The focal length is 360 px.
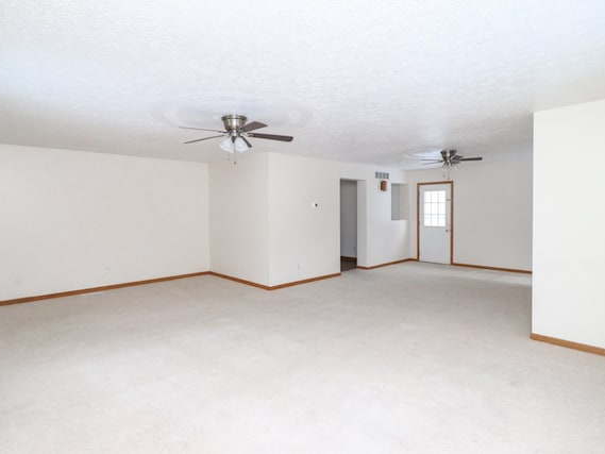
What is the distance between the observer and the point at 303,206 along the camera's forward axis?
20.7ft

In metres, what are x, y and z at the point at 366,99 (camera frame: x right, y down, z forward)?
(0.55, -1.10, 3.07)

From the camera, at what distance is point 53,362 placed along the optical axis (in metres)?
3.20

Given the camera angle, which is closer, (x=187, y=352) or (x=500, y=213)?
(x=187, y=352)

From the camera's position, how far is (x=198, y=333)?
3.93 metres

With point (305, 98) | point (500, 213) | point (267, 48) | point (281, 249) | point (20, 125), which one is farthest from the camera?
point (500, 213)

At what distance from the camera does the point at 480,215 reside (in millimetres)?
7774

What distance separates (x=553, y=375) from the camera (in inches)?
112

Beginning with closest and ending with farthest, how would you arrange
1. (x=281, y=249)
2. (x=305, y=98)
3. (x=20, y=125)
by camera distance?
(x=305, y=98)
(x=20, y=125)
(x=281, y=249)

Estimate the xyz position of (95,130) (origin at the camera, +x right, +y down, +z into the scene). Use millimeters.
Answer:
(-2426, -1133, 4222)

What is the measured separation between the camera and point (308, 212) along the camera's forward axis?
252 inches

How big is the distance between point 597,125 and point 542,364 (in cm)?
219

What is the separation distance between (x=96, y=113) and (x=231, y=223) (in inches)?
135

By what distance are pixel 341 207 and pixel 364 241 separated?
192cm

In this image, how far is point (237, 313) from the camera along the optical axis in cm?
466

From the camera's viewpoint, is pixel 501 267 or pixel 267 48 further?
pixel 501 267

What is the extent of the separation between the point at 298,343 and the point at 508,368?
187cm

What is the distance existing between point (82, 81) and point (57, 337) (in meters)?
2.72

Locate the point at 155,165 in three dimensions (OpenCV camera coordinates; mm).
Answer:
(-2673, -1125, 6565)

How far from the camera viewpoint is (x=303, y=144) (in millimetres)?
5078

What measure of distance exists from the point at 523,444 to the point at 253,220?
4.79m

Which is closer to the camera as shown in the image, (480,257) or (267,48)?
(267,48)

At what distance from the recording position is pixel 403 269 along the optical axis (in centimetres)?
769
